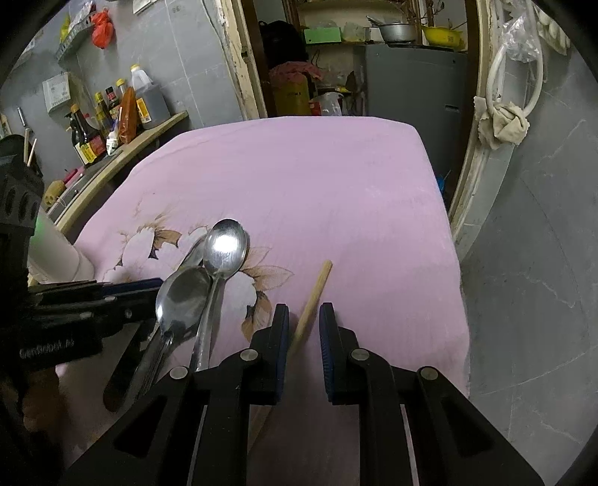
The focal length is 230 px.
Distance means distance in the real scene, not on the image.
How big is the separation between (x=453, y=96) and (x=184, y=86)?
1036 mm

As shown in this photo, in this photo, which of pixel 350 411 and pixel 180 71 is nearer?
pixel 350 411

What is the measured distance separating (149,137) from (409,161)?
64.2 centimetres

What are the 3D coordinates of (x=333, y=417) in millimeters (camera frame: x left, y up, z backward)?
(-15, -79, -88)

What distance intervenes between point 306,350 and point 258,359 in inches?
1.74

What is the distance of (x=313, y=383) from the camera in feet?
0.330

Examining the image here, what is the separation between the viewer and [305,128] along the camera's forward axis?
0.923 ft

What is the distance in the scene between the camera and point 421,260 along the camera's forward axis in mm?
136

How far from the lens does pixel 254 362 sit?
73 millimetres

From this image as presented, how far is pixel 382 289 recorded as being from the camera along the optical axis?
0.128 m

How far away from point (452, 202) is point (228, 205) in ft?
2.786

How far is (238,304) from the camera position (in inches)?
5.25

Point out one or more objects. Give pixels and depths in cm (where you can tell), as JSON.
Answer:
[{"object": "white round container", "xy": [56, 254]}, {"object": "pink flowered cloth", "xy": [336, 179], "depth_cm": 19.9}]

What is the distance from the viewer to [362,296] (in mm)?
127

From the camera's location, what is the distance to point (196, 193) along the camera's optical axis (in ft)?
0.717

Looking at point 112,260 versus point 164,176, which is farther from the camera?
point 164,176

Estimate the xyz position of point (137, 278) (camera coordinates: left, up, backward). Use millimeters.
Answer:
(137, -23, -157)

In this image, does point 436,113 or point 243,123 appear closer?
point 243,123
